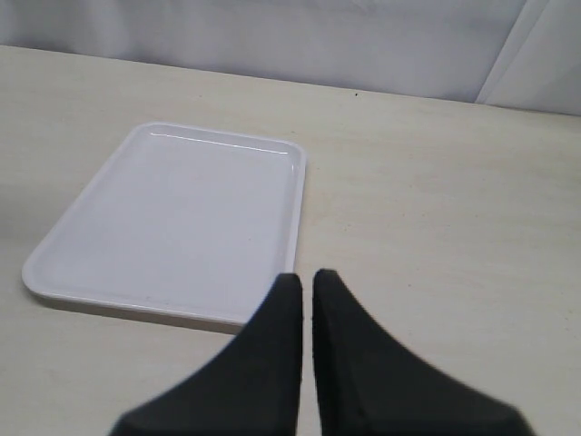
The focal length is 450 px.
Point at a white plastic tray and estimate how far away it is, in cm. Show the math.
Position in the image: (182, 229)
Endpoints: (72, 205), (296, 238)
Size in pixels = √((296 - 72)² + (238 - 205)²) = 226 px
Actual size ≈ 19.8 cm
Depth = focal length · actual size / size in pixels = 450 · 19.8 / 226 = 39.4 cm
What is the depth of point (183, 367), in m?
0.30
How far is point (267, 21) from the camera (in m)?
0.65
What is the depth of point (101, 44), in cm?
69.9
